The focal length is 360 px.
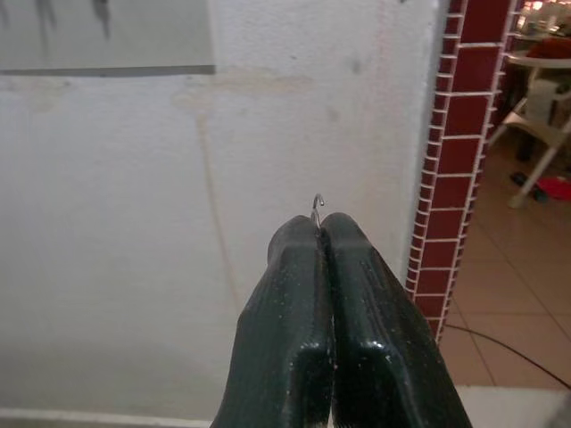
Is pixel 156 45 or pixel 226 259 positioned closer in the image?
pixel 156 45

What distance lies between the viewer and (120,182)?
553mm

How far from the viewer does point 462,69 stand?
0.41 meters

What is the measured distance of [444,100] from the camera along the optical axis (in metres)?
0.43

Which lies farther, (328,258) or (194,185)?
(194,185)

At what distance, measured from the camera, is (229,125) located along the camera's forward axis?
0.49 metres

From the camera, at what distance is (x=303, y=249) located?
7.4cm

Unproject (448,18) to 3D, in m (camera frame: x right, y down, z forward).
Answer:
(0.178, -0.206, 0.389)

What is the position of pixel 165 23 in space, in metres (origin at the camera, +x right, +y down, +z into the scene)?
(-0.144, -0.223, 0.434)

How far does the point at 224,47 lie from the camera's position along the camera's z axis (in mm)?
445

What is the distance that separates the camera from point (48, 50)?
0.46 metres

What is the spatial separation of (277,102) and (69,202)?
37.9cm

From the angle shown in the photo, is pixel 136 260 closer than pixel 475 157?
No

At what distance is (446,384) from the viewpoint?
5.8 cm

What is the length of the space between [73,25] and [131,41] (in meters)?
0.07

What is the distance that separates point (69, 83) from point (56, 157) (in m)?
0.12

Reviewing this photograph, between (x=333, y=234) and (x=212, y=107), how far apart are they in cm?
43.8
